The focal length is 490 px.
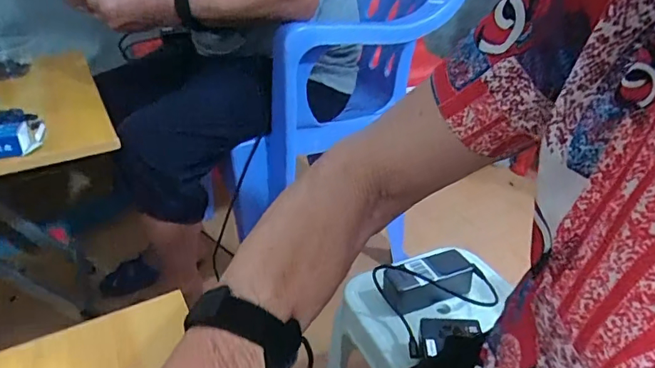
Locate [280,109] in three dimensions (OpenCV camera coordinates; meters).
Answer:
(-0.079, -0.127, 0.830)

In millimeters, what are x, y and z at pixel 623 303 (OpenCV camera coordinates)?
(123, 50, 203)

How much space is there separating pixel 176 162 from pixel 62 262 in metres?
0.554

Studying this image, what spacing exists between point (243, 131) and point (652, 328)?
690mm

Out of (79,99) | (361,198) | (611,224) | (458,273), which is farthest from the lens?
(79,99)

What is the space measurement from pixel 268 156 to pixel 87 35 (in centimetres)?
56.4

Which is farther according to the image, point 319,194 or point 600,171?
point 319,194

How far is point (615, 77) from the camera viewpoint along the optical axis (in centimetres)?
22.3

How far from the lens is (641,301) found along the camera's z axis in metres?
0.196

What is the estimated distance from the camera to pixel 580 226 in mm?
243

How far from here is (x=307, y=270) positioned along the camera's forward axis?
294 millimetres

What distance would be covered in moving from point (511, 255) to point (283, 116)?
2.276 ft

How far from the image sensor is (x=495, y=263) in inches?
47.09

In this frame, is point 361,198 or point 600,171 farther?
point 361,198

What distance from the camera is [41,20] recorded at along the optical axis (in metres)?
1.026

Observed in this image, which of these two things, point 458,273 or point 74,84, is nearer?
point 458,273

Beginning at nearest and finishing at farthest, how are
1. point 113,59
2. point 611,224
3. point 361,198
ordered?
1. point 611,224
2. point 361,198
3. point 113,59

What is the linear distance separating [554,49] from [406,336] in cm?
50.4

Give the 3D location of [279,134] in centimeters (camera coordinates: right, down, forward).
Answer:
(-8.2, -8.5, 83.5)

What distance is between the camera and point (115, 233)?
3.860ft

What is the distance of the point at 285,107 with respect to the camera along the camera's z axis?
0.827m

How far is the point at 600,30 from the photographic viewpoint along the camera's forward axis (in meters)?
0.217

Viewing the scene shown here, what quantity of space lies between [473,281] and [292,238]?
1.608ft
